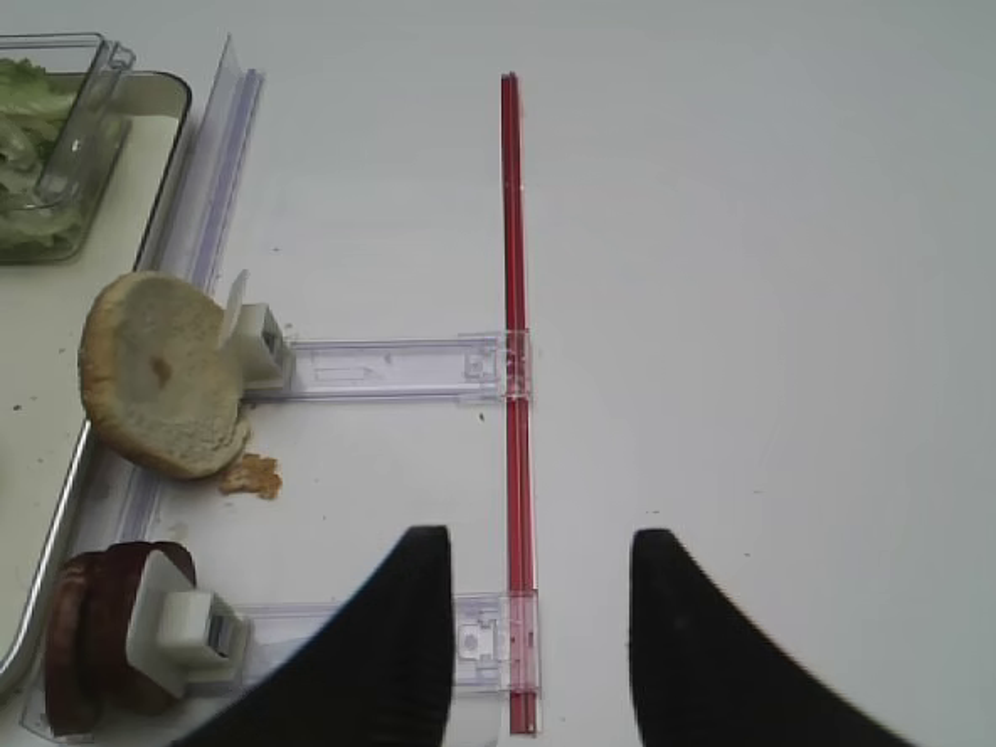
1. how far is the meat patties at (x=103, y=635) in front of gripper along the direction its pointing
about 4.9 in
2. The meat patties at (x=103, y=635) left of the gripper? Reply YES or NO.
YES
